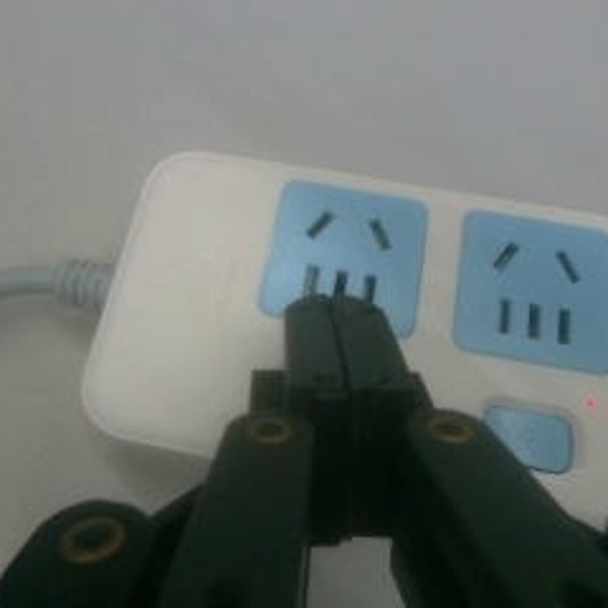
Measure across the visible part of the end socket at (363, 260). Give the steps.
Real span ≈ 3.4 cm
Endpoints: (272, 245), (422, 270)
Apparent span = √((422 - 272)² + (270 - 245)²) = 152 px
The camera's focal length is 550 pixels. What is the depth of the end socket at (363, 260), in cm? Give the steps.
Depth = focal length · real span / apparent span = 550 · 3.4 / 152 = 12.3 cm
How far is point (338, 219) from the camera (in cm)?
12.6
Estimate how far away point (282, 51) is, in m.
0.180
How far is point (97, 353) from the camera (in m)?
0.116
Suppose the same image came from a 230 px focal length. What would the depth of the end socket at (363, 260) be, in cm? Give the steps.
Depth = focal length · real span / apparent span = 230 · 3.4 / 152 = 5.1 cm
